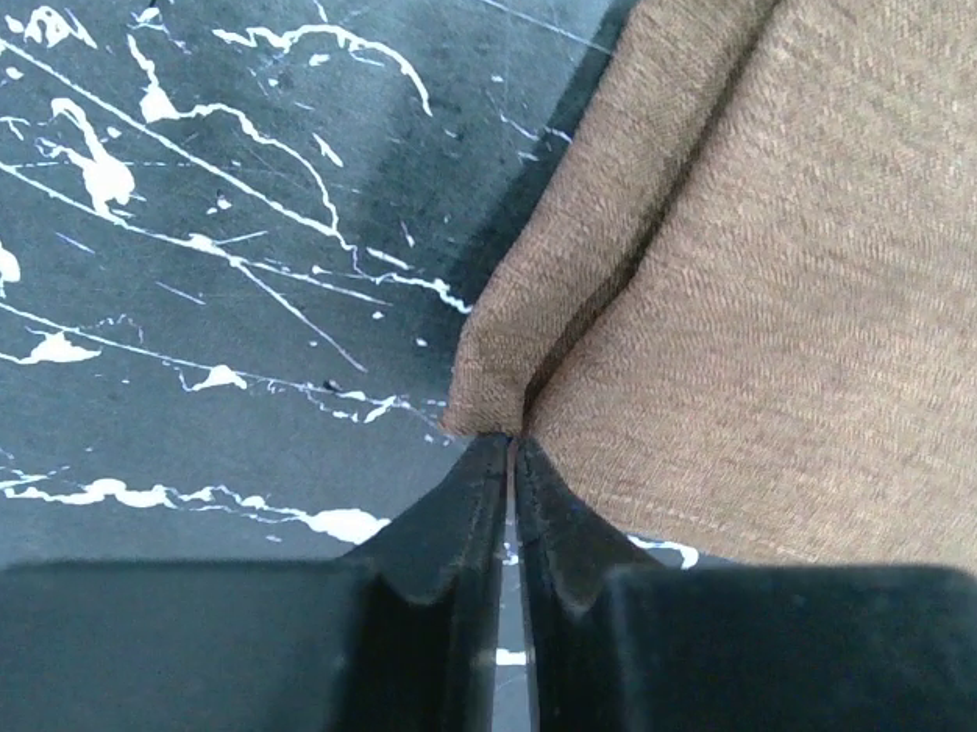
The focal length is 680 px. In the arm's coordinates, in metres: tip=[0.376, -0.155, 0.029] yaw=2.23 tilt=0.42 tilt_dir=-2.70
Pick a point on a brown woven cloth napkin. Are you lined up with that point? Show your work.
Brown woven cloth napkin: pixel (826, 334)
Spot straight below the gripper: (503, 417)
Gap right in the image ≈ 0.071 m
Gap up in the image ≈ 0.022 m
Image right, in the arm's axes = (cos(yaw), sin(yaw)) = (cos(2.23), sin(2.23)) = (-0.612, 0.790)
Image up, in the arm's axes = (-sin(yaw), cos(yaw)) = (-0.790, -0.612)
Move = gap right · image right + gap up · image up = 0.071 · (-0.612, 0.790) + 0.022 · (-0.790, -0.612) = (-0.061, 0.043) m
Goal = tip + move = (0.376, -0.155) + (-0.061, 0.043) = (0.315, -0.112) m
Distance to move = √((-0.061)² + 0.043²) = 0.075 m
Lined up (within 0.02 m)? 0.075 ≥ 0.02, so no
